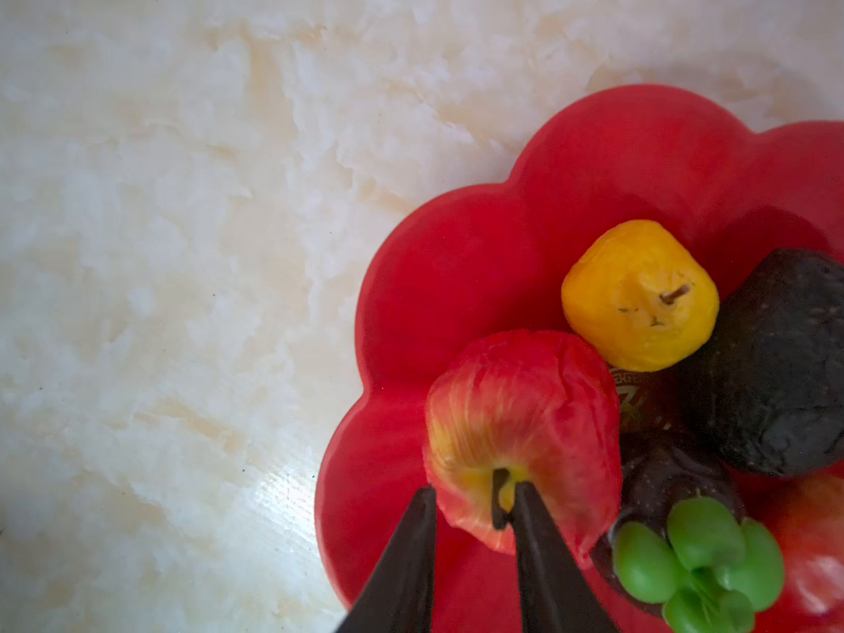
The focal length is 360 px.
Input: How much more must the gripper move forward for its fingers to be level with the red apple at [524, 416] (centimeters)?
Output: 1.5 cm.
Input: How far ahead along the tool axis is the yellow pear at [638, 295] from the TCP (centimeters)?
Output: 4.7 cm.
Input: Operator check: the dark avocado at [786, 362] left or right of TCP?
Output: Right.
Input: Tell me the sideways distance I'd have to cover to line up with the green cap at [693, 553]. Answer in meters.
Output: 0.066 m to the right.
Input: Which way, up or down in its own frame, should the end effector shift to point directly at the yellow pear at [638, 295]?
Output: Up.
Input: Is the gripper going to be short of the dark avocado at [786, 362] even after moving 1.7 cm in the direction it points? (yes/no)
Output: Yes.
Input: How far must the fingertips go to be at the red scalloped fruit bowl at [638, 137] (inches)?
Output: 5.0 in.
